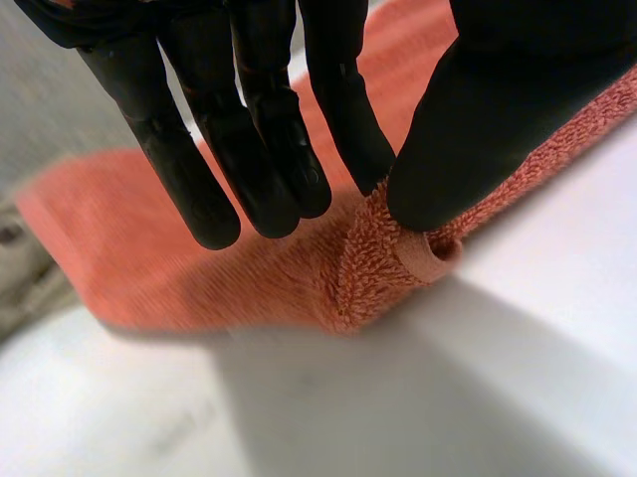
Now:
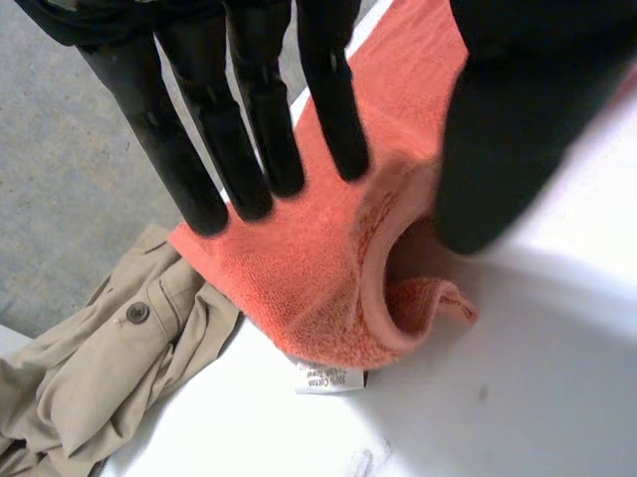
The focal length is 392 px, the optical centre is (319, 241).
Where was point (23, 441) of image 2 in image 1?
out of view
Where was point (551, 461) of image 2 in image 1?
[340, 447]
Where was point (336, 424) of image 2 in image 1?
[171, 385]
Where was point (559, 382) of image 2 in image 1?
[374, 379]
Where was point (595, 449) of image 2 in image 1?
[378, 442]
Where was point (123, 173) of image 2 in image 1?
[53, 91]
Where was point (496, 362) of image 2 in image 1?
[330, 352]
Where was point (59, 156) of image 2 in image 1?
out of view
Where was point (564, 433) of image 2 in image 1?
[360, 425]
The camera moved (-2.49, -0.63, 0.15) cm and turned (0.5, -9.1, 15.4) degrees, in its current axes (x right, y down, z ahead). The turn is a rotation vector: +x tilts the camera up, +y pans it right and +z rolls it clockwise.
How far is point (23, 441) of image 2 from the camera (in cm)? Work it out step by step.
In image 1: out of view, so can't triangulate
Depth ≈ 30.7 cm
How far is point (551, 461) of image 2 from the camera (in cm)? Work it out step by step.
In image 1: (340, 447)
Lens distortion: small
With the camera's turn undone = (340, 447) rotated by (-0.5, 9.1, -15.4) degrees = (460, 436)
Shift in x = 460 - 551 = -91 px
Pixels from centre = 460 - 319 = 141 px
Depth = (focal length × move right - pixels from centre × move ahead) / shift = (392 × (-2.49) - 141 × 0.15) / (-91) = (-976.08 - 21.15) / (-91) = -997.23 / (-91) = 11.0 cm
